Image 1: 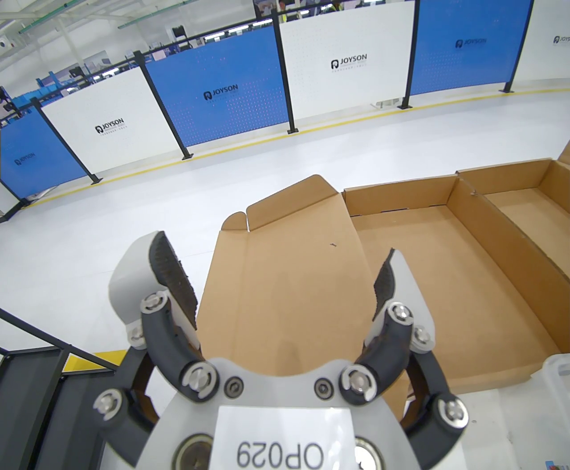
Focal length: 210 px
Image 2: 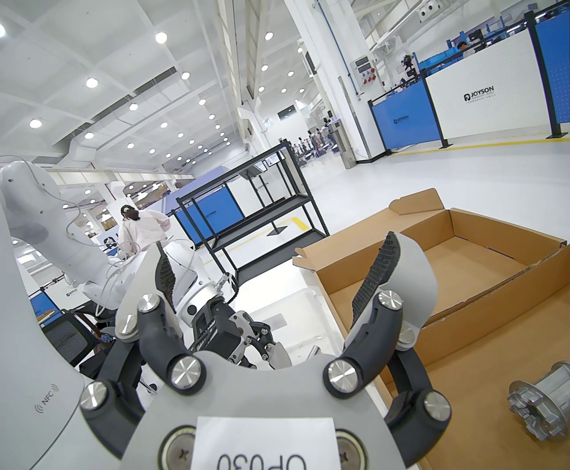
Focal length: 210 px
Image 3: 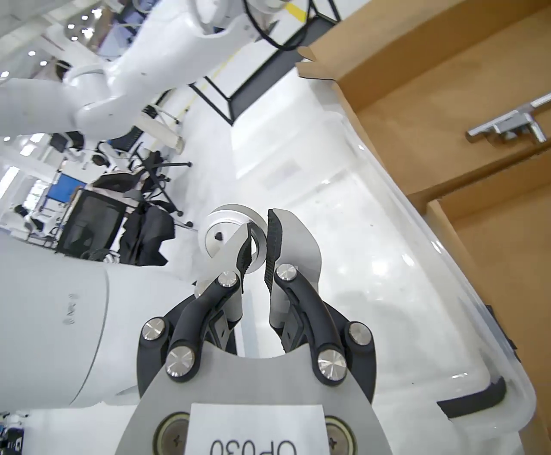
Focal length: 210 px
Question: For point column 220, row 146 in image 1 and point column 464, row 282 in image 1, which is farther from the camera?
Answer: point column 220, row 146 in image 1

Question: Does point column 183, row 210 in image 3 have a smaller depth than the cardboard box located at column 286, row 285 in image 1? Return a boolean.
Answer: False

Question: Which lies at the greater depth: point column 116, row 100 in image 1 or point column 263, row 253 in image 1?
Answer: point column 116, row 100 in image 1

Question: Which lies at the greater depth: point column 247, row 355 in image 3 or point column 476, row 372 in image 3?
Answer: point column 247, row 355 in image 3

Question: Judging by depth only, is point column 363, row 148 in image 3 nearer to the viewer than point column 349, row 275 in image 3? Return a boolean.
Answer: True

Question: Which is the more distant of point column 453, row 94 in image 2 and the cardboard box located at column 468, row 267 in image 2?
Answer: point column 453, row 94 in image 2

